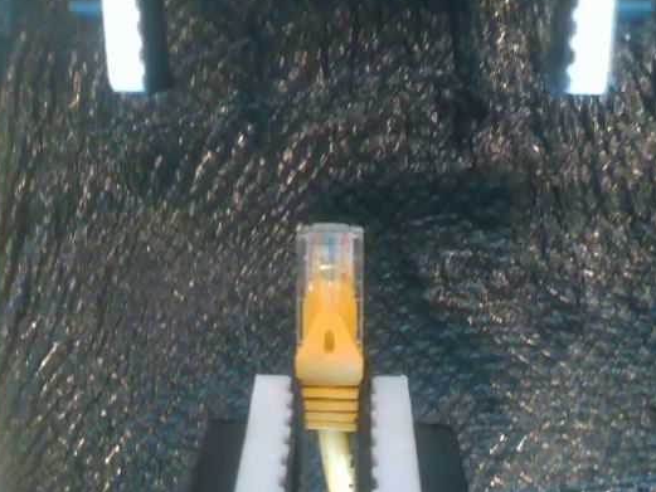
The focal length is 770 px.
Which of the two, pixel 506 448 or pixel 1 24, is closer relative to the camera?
pixel 506 448

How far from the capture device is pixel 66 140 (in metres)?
0.43

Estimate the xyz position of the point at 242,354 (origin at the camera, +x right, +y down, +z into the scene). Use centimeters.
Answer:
(-4.4, 5.6, 39.9)

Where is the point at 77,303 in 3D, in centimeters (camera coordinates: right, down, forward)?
(-13.6, 3.1, 42.0)

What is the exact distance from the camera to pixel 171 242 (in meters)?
0.41

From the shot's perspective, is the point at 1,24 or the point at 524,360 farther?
the point at 1,24

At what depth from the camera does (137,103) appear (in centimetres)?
42.4

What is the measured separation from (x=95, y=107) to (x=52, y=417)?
169 mm

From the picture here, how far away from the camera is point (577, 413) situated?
372 mm

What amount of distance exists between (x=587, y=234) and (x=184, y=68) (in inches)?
9.08

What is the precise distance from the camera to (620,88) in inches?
15.05

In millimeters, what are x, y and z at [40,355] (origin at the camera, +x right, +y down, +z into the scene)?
(-155, 59, 421)

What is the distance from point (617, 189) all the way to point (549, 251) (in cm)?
4.5

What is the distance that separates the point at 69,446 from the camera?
0.41 meters

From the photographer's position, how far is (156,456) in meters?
0.40

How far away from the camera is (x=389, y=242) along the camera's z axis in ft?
1.29

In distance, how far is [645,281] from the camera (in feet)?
1.23

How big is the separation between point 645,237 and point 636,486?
0.12 meters

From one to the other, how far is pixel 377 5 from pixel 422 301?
0.525ft

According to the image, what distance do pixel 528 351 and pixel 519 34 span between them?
0.16m
